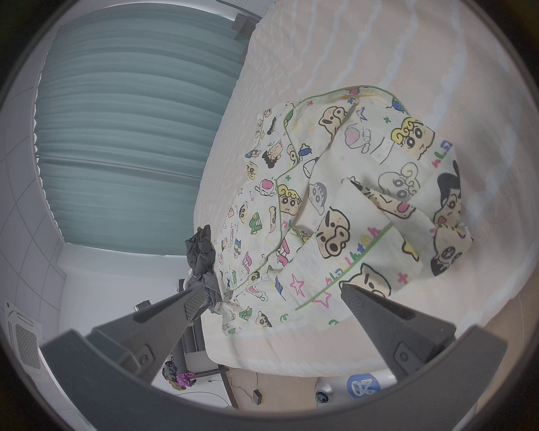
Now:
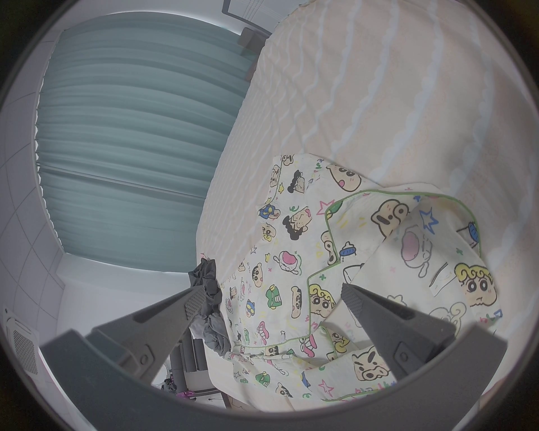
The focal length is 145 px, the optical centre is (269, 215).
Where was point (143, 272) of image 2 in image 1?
[143, 256]
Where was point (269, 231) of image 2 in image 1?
[252, 169]
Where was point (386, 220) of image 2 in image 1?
[329, 120]
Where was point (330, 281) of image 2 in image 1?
[294, 179]
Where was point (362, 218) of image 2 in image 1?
[312, 124]
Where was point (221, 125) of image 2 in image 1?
[216, 106]
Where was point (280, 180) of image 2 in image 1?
[262, 129]
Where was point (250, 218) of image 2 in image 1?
[239, 169]
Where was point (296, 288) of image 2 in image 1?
[273, 207]
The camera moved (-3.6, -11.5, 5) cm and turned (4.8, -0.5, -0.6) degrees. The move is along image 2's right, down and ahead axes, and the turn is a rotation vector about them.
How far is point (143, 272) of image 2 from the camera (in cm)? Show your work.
Same point in image 1: (143, 256)
Lens distortion: too large to triangulate
Depth by eye: about 188.8 cm
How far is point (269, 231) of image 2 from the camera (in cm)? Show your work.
Same point in image 1: (252, 169)
Lens distortion: small
Without the rotation = (252, 169) rotated by (-4.8, 0.5, 0.6) degrees = (254, 182)
Shift in y = 182 - 231 = -49 px
Pixels from centre = 182 - 215 = -33 px
Depth = (focal length * move down - pixels from centre * move ahead) / shift = (145 * (-11.5) - (-33) * 5) / (-49) = (-1667.5 - (-165)) / (-49) = -1502.5 / (-49) = 30.7 cm
